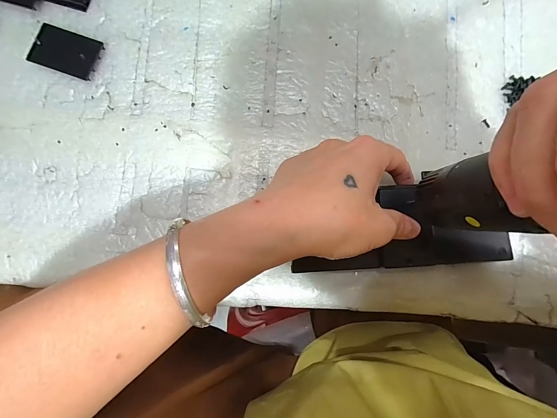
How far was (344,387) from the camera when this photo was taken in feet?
0.659

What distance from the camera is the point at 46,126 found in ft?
0.812

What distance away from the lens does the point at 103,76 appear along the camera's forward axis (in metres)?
0.253

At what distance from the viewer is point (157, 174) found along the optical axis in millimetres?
247

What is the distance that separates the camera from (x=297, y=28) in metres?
0.259

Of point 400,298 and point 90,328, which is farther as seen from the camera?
point 400,298

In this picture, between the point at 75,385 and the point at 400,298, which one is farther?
the point at 400,298

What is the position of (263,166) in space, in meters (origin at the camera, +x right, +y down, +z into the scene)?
(-0.012, -0.035, 0.247)

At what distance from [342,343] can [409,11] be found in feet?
1.124

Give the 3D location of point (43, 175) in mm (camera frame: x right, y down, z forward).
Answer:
(-194, -27, 245)

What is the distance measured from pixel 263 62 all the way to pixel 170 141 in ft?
0.341

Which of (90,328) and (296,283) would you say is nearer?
(90,328)

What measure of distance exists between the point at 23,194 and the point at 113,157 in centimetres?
7.7

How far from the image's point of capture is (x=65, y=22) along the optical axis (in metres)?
0.257

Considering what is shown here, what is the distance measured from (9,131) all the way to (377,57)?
0.316 m

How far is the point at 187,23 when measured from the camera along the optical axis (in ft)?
0.849

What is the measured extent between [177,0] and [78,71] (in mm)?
104

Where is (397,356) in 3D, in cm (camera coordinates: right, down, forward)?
(10.4, 12.8, 25.8)

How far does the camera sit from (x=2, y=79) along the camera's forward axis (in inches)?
9.82

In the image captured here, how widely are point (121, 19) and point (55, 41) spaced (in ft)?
0.186

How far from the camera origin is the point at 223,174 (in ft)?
0.811
